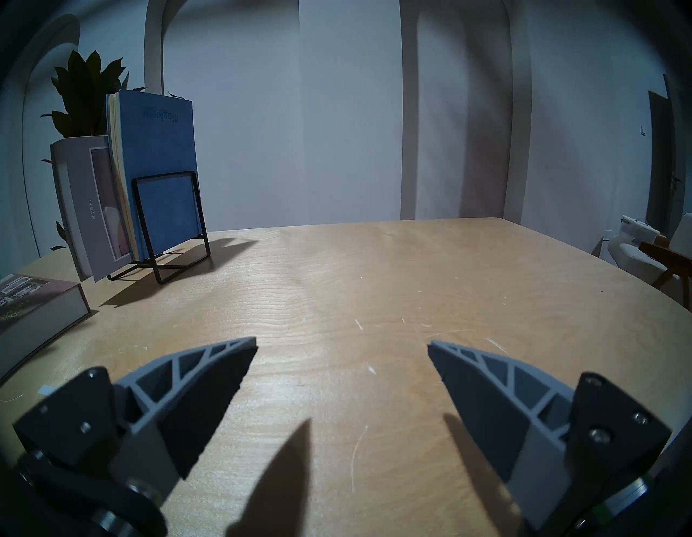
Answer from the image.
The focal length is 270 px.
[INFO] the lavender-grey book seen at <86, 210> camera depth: 24.1 cm
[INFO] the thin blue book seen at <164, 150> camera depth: 32.7 cm
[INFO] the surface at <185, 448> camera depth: 6.7 cm
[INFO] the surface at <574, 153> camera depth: 139.9 cm
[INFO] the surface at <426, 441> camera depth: 13.5 cm
